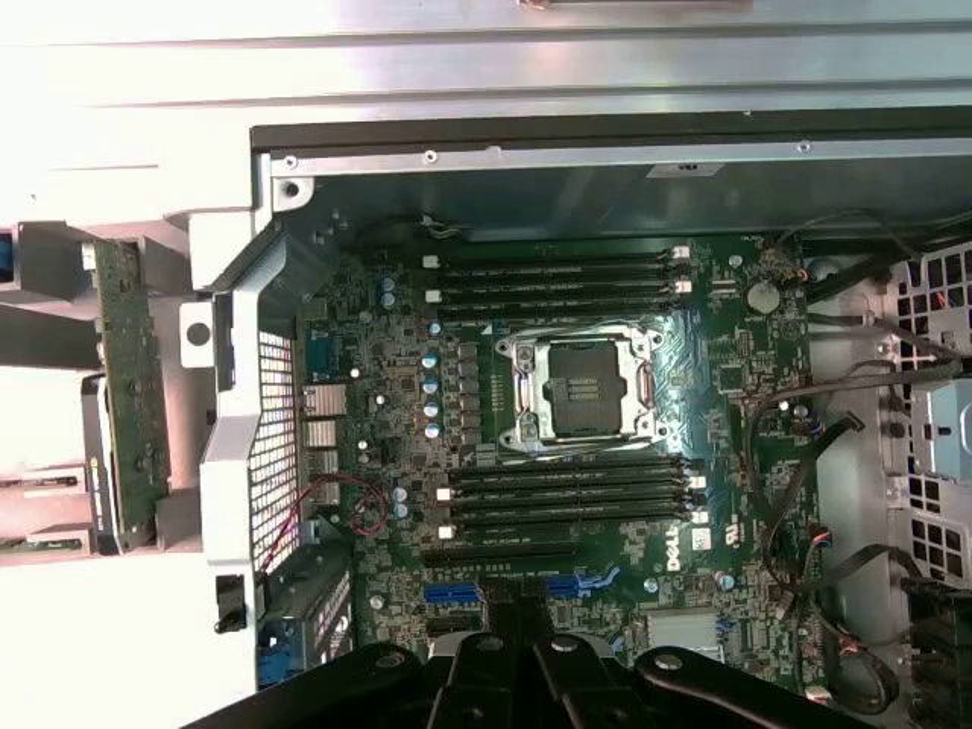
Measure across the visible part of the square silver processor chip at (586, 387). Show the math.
True span ~ 8.2 cm
Opposite edges: (515, 393), (650, 383)
Span in pixels = sqrt((650 - 515)**2 + (393 - 383)**2) = 135 px
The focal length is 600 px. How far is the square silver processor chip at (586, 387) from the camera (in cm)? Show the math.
Distance = focal length * true span / span in pixels = 600 * 8.2 / 135 = 36.4 cm
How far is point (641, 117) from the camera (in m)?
0.22
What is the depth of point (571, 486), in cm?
36.0
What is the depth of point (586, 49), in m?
0.39
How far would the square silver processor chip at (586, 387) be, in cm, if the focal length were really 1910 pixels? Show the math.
Distance = focal length * true span / span in pixels = 1910 * 8.2 / 135 = 116.0 cm
